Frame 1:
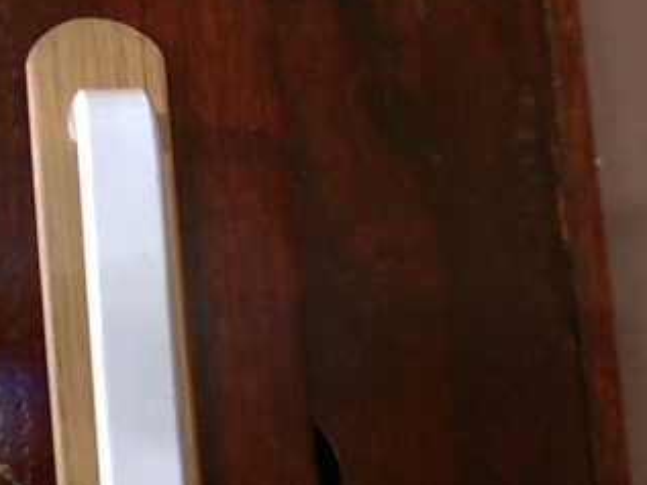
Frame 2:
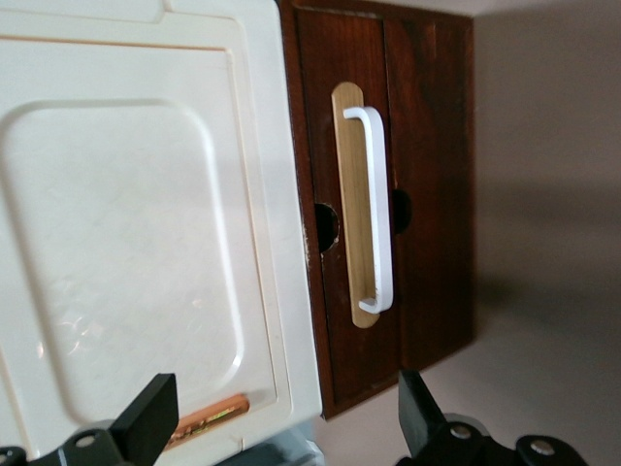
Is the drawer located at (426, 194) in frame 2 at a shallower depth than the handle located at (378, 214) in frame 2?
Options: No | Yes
No
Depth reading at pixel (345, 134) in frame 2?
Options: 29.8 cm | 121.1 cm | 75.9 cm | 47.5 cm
29.8 cm
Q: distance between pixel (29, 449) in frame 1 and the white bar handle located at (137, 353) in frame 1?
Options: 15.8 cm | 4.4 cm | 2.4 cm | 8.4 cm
4.4 cm
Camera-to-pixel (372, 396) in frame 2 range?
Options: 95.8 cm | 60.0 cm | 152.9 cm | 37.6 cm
37.6 cm
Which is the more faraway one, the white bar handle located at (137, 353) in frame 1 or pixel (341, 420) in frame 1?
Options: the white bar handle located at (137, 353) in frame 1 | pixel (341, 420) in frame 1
pixel (341, 420) in frame 1
